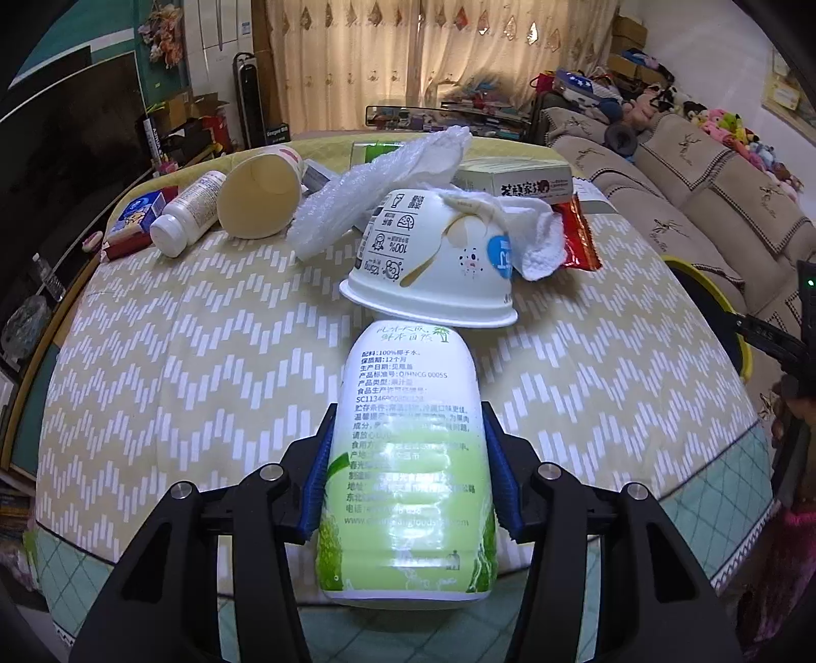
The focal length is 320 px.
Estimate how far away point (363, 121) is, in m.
2.179
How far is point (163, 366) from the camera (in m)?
0.154
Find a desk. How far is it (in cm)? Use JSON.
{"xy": [179, 367], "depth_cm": 15.5}
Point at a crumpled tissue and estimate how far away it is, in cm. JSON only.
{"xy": [536, 230], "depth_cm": 16.0}
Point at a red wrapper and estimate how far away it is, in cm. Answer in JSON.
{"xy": [579, 240], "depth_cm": 19.2}
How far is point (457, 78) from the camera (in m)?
1.945
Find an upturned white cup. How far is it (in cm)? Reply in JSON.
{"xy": [434, 265], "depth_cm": 12.4}
